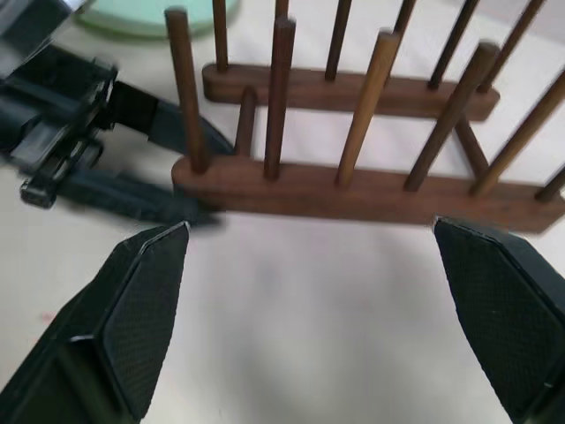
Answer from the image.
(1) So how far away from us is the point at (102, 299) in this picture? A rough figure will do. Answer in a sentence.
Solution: I'd estimate 0.06 meters.
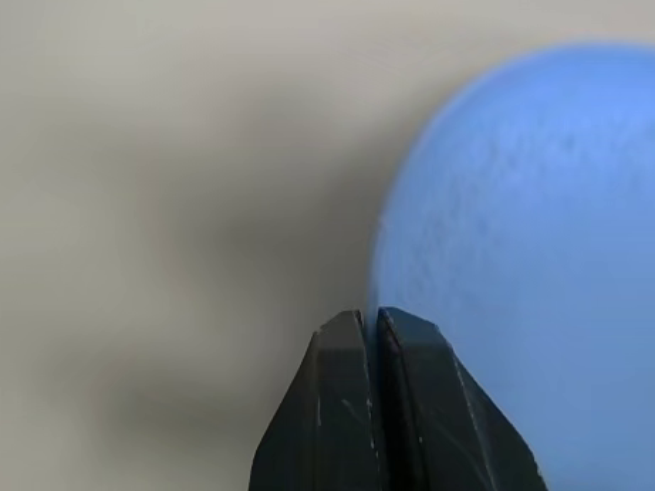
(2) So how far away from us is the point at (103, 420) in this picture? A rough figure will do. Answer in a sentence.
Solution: I'd estimate 0.11 meters.
